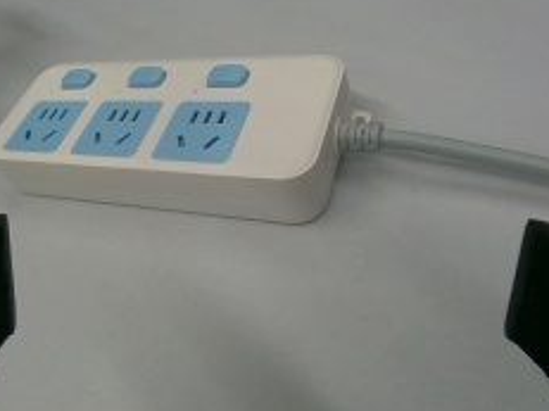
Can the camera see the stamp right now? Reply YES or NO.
NO
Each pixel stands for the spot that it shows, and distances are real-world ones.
need distance point (395,326) to point (60,127)
Tell me briefly.
As the crow flies, point (395,326) to point (60,127) is 0.167 meters.
Could you check if the strip seen at (179,134) is closer to the camera than 0.37 meters? Reply YES or NO. Answer "None" if you can't see it.
YES
